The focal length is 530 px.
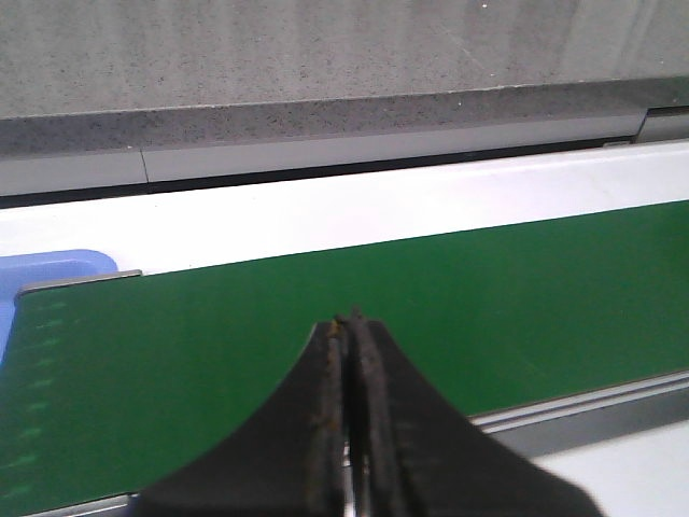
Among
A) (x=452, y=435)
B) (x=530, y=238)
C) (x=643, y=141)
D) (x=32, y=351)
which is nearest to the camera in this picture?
(x=452, y=435)

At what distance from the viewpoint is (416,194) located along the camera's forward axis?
0.54m

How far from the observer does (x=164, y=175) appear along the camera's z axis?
0.53 meters

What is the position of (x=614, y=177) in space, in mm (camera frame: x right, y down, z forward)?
(286, -61, 566)

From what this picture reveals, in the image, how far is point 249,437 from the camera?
0.235 ft

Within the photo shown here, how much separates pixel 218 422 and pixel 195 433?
0.48 inches

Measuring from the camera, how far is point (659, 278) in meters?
0.36

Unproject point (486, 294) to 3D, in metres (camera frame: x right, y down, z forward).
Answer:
(0.095, 0.041, 0.359)

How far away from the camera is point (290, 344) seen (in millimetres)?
325

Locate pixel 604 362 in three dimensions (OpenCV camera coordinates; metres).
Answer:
(0.156, 0.077, 0.321)

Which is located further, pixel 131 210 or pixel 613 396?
pixel 131 210

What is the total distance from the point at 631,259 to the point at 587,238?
32 mm

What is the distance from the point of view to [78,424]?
280 millimetres

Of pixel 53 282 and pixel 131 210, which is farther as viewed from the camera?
pixel 131 210

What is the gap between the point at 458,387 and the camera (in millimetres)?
307

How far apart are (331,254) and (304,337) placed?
7.5 centimetres

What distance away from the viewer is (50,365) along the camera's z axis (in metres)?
0.30

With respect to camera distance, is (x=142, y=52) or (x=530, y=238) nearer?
(x=530, y=238)

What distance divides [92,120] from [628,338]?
1.491ft

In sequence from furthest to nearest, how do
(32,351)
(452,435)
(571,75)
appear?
(571,75), (32,351), (452,435)

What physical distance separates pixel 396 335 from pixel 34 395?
0.21 metres

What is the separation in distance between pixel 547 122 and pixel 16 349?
0.56m

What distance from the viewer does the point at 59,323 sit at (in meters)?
0.33
